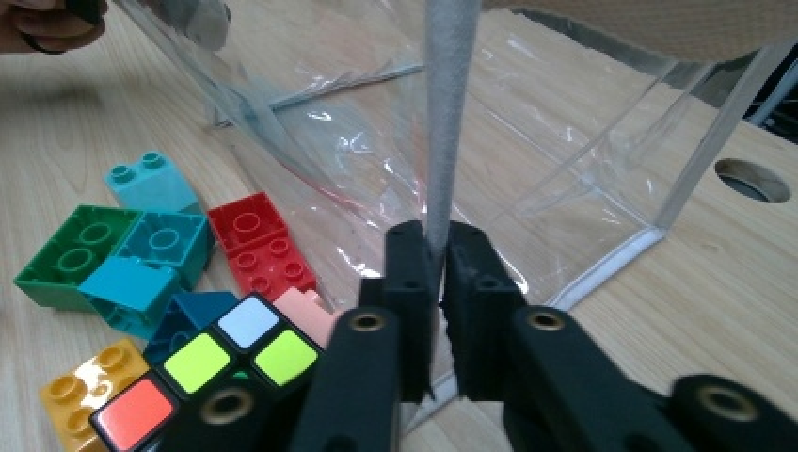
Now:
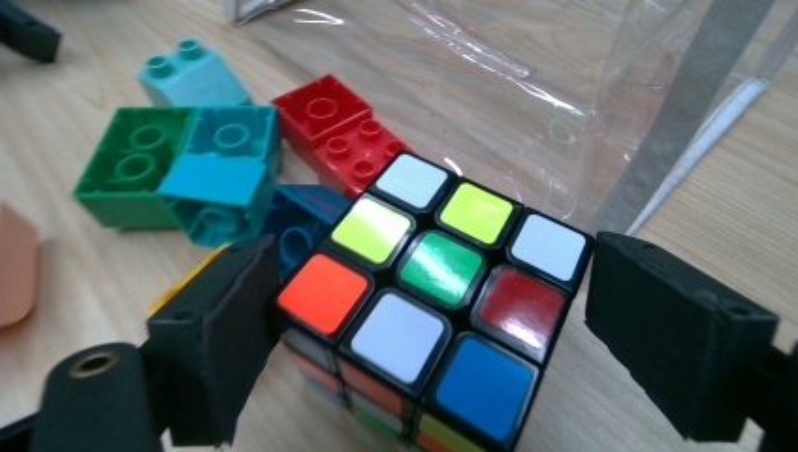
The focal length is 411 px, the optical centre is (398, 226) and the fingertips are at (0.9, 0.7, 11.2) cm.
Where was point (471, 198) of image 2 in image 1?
[286, 344]
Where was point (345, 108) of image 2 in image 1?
[265, 225]
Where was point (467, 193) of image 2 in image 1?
[286, 339]
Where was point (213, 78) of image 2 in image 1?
[166, 185]
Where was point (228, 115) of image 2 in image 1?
[168, 220]
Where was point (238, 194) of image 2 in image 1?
[139, 301]
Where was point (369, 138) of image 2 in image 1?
[276, 255]
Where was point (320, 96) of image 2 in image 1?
[249, 212]
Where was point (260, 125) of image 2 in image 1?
[191, 232]
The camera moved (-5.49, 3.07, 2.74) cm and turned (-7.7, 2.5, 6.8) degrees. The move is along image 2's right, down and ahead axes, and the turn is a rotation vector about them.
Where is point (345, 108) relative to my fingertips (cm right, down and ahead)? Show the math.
Match in image 1: (265, 225)
Lens distortion: small
Without the rotation = (265, 225) rotated by (7.7, -2.5, -6.8) degrees = (241, 186)
Disparity in x = 241 − 345 = -104 px
Pixels from centre = 241 − 398 = -157 px
Depth = (focal length × move right − pixels from centre × move ahead) ÷ disparity = (411 × (-5.49) − (-157) × 2.74) ÷ (-104) = (-2256.39 − (-430.18)) ÷ (-104) = -1826.21 ÷ (-104) = 17.6 cm
Right of the camera = (x − centre x) × depth ÷ focal length = (345 − 398) × 17.6 ÷ 411 = -2.3 cm
Down from the camera = (y − centre y) × depth ÷ focal length = (108 − 226) × 17.6 ÷ 411 = -5.1 cm
From the fingertips = (right, down, depth) − fingertips = (-2.3, -5.1, 17.6) − (0.9, 0.7, 11.2) = (-3.2, -5.8, 6.4) cm
Is that point where the fingertips would close? no
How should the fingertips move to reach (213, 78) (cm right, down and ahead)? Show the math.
Match in image 1: (166, 185)
Lens distortion: small
Without the rotation = (166, 185) rotated by (7.7, -2.5, -6.8) degrees = (130, 157)
Disparity in x = 130 − 213 = -83 px
Pixels from centre = 130 − 398 = -268 px
Depth = (focal length × move right − pixels from centre × move ahead) ÷ disparity = (411 × (-5.49) − (-268) × 2.74) ÷ (-83) = (-2256.39 − (-734.32)) ÷ (-83) = -1522.07 ÷ (-83) = 18.3 cm
Right of the camera = (x − centre x) × depth ÷ focal length = (213 − 398) × 18.3 ÷ 411 = -8.2 cm
Down from the camera = (y − centre y) × depth ÷ focal length = (78 − 226) × 18.3 ÷ 411 = -6.6 cm
From the fingertips = (right, down, depth) − fingertips = (-8.2, -6.6, 18.3) − (0.9, 0.7, 11.2) = (-9.1, -7.3, 7.1) cm
Is that point where the fingertips would close? no
